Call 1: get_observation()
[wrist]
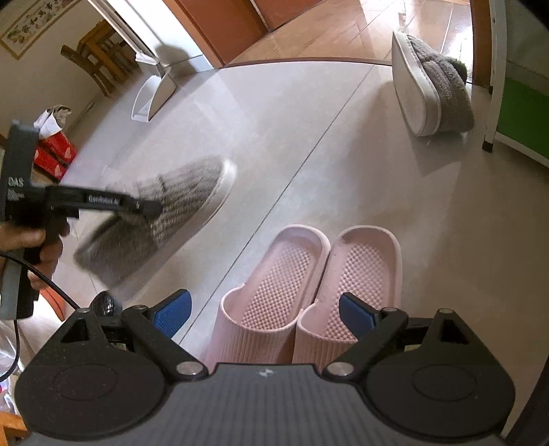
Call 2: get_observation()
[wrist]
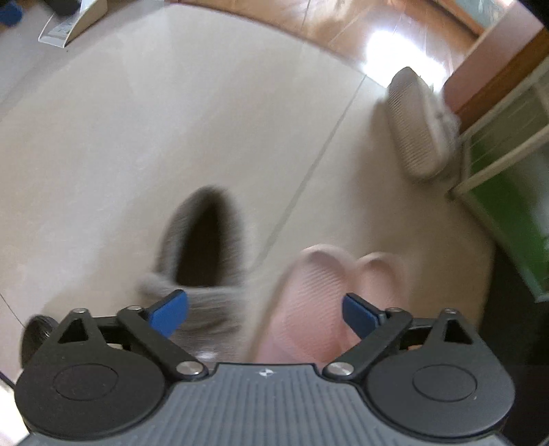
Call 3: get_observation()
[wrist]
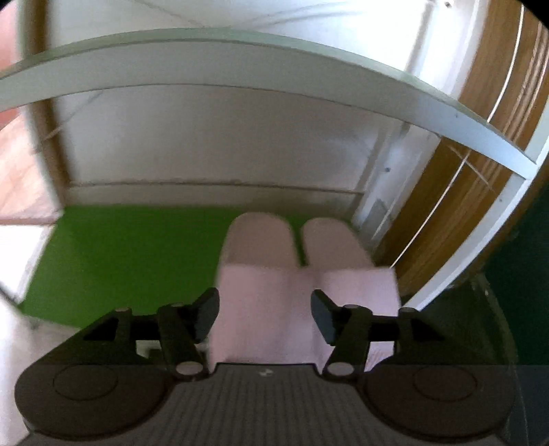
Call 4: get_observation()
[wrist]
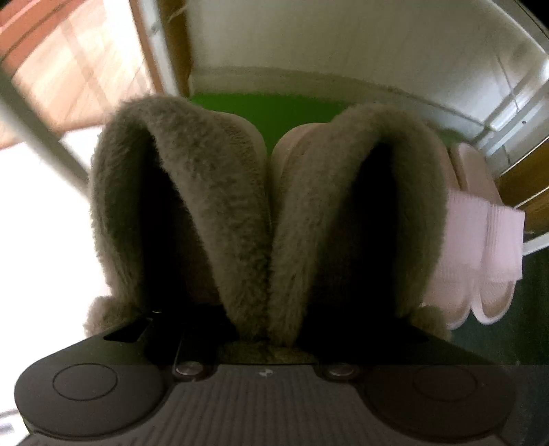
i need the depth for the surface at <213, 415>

Maybe 1.6 inches.

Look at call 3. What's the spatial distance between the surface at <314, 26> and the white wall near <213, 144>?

It's about 8.9 inches.

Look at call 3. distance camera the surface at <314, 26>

Approximately 9.8 inches.

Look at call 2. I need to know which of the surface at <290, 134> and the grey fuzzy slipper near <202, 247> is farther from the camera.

The surface at <290, 134> lies farther out.

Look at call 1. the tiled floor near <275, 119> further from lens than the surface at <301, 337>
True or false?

True

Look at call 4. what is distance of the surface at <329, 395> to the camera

About 1.9 inches from the camera.

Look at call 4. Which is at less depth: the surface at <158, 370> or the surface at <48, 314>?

The surface at <158, 370> is closer to the camera.

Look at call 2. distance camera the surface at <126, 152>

It's roughly 13.5 inches from the lens.

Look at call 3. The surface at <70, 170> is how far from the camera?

Maybe 13.8 inches.

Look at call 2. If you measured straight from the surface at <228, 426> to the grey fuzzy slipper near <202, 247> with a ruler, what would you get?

Around 8.7 inches, point to point.

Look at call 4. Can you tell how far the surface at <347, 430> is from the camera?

It's 1.4 inches away.

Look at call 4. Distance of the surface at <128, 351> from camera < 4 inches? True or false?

True

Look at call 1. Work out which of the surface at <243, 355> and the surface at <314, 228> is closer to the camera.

Looks like the surface at <243, 355>.

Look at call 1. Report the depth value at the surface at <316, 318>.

10.2 inches or so.

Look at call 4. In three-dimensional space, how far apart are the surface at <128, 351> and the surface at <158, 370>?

Just about 0.5 inches.

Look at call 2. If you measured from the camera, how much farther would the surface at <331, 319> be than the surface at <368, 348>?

About 10.6 inches.

